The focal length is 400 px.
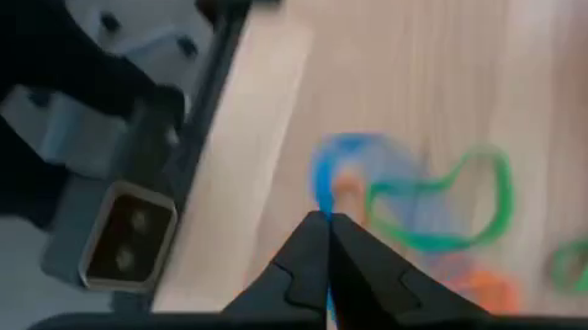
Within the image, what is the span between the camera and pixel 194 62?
0.237 meters

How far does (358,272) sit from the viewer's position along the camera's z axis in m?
0.074

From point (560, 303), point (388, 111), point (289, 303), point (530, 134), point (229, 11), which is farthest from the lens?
point (229, 11)

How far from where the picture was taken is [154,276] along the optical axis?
19.3cm

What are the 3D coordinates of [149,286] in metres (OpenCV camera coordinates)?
(-0.070, 0.059, 0.193)

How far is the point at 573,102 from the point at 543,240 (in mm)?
61

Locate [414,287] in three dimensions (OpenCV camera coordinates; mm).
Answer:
(20, 20, 66)

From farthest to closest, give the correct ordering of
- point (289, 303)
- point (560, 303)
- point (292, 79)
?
point (292, 79)
point (560, 303)
point (289, 303)

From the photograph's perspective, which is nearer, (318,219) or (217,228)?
(318,219)

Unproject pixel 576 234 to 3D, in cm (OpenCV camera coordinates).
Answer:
(10.9, 2.7, 15.4)

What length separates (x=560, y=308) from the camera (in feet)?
0.488

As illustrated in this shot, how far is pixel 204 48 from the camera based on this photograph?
23.8 cm

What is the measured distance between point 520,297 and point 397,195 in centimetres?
6.1

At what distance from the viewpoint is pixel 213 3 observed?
0.789 feet

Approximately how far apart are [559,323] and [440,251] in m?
0.138

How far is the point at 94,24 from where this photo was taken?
1531 mm

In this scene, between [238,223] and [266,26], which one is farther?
[266,26]

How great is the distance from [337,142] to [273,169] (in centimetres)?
3.5

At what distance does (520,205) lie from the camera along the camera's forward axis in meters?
0.163

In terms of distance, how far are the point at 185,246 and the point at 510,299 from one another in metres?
0.148

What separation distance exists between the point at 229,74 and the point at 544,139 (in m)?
0.159

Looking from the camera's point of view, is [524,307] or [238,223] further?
[238,223]

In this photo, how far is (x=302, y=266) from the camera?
2.87 inches
